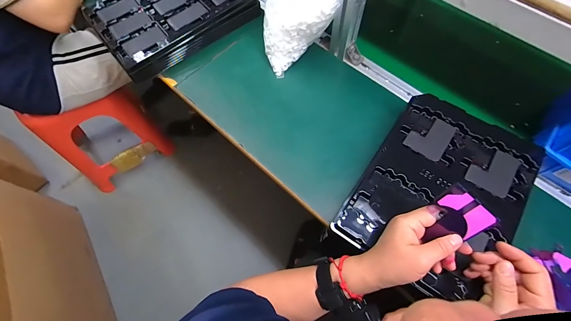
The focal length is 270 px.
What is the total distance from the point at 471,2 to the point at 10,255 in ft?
3.437

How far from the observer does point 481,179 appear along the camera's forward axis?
1.350ft

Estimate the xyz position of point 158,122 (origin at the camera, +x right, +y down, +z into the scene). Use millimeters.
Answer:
(-682, -204, 1464)

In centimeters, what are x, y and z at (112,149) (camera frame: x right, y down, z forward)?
(-83.1, -5.4, 130.3)

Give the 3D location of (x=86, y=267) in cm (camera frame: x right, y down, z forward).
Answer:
(-71.4, 38.3, 97.7)

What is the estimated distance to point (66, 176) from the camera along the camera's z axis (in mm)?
1256

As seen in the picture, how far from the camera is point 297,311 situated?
353 mm

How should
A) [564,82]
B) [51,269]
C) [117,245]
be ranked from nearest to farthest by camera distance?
1. [564,82]
2. [51,269]
3. [117,245]

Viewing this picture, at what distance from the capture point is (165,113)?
56.82 inches

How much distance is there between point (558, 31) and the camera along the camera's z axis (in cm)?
34.8

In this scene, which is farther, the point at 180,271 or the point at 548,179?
the point at 180,271

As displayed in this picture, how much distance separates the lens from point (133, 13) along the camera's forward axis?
0.596m

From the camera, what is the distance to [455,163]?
1.394 feet

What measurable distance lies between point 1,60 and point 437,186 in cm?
99.3

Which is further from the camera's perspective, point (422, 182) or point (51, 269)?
point (51, 269)

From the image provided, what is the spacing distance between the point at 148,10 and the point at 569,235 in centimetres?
89.5

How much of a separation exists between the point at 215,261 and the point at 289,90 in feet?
3.398

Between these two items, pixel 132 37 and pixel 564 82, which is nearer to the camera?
pixel 564 82

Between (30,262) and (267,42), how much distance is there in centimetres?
80.4

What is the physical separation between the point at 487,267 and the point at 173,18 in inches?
27.77

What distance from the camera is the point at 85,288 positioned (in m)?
0.900

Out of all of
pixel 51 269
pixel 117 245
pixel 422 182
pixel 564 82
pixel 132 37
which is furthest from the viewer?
pixel 117 245

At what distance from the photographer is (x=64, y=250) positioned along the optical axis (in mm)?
869
